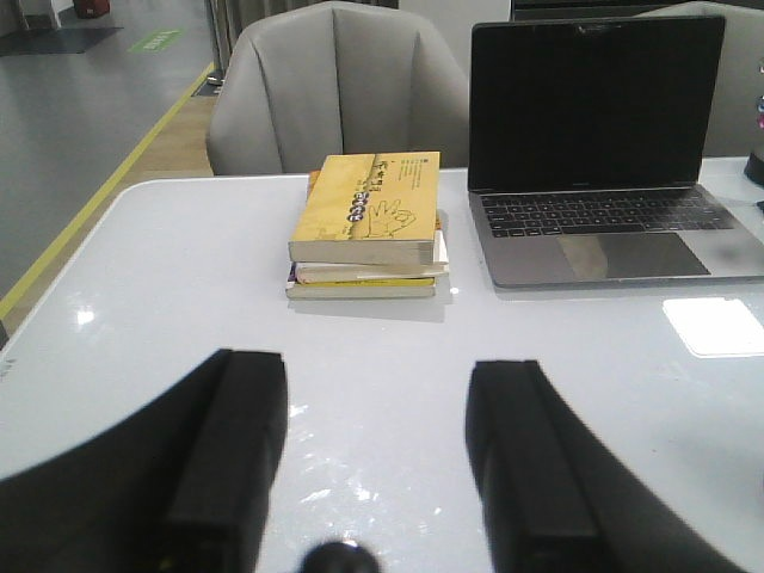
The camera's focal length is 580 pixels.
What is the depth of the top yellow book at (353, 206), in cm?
64.2
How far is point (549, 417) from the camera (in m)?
0.093
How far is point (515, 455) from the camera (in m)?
0.084
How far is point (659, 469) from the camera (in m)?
0.426
